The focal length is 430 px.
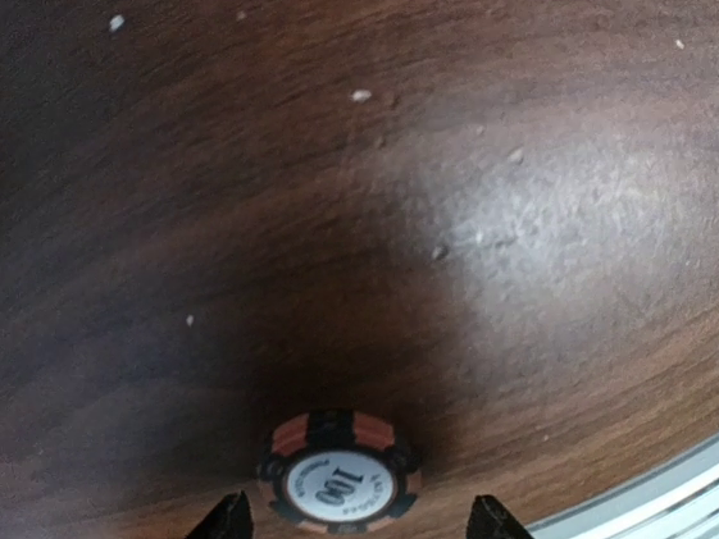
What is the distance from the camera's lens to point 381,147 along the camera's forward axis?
7.4cm

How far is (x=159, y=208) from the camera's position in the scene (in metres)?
0.08

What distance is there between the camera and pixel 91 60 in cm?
6.5

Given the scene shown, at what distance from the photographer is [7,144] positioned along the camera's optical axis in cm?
6.9

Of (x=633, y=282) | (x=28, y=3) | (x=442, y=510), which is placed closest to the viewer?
(x=28, y=3)

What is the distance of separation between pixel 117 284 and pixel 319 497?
68 millimetres

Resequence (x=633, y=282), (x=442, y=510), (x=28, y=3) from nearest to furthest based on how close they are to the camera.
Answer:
(x=28, y=3), (x=633, y=282), (x=442, y=510)

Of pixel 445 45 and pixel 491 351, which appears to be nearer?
pixel 445 45

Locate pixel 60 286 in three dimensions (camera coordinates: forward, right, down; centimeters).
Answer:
(8.1, -6.7, 0.3)

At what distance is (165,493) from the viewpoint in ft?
0.34

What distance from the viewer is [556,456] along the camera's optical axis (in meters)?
0.10

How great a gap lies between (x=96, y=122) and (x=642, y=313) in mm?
126

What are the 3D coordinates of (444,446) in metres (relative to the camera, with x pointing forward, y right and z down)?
(0.099, 0.021, 0.043)

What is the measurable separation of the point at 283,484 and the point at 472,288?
2.47 inches

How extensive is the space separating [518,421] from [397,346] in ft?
0.13

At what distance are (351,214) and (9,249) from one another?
7.9cm

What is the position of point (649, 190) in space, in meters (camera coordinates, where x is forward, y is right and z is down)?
(0.078, 0.062, -0.018)

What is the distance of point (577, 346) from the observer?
0.09 metres

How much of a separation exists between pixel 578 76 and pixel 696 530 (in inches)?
7.87

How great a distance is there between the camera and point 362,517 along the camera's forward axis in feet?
0.32

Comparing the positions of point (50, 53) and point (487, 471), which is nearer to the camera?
point (50, 53)

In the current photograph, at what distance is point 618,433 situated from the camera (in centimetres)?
10.2

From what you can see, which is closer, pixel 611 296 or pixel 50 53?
pixel 50 53
